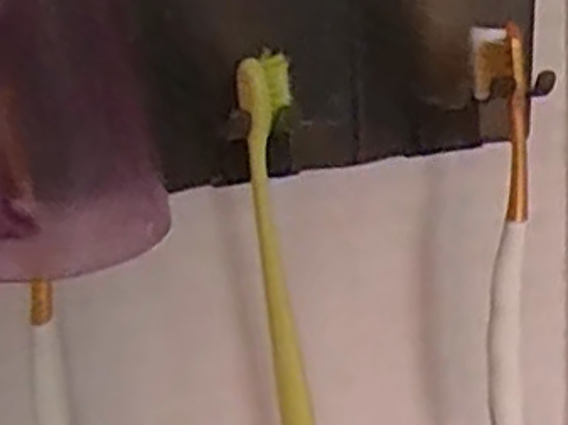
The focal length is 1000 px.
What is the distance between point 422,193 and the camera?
1.441 ft

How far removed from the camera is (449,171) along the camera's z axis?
0.441 m

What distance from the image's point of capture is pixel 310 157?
0.360 m

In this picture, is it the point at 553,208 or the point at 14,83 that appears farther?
the point at 553,208

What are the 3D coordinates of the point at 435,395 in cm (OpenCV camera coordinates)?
(7.3, 8.8, 47.9)

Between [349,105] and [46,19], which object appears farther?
[349,105]

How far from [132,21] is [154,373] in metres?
0.169

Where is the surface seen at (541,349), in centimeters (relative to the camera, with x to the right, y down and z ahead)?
(12.6, 6.7, 49.2)

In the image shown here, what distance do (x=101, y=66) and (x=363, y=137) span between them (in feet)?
0.378

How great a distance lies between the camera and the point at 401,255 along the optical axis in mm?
447

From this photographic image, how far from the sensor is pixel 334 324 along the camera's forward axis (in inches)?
17.45

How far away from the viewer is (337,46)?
0.354m

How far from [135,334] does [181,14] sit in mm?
142

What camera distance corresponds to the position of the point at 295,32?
0.346 meters

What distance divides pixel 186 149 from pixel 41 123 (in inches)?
2.97

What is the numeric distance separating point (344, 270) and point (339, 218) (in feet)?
0.085

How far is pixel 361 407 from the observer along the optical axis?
46.6 cm

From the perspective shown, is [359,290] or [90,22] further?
[359,290]

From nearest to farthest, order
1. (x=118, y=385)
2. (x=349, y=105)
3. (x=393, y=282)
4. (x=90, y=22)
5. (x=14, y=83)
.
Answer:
(x=14, y=83), (x=90, y=22), (x=349, y=105), (x=118, y=385), (x=393, y=282)

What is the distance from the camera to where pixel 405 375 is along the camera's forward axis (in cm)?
47.0

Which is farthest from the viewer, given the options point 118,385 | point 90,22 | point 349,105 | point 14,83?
point 118,385

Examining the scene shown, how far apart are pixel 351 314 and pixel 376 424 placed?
0.062 metres

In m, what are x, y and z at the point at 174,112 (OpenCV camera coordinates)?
(-0.035, -0.032, 0.321)
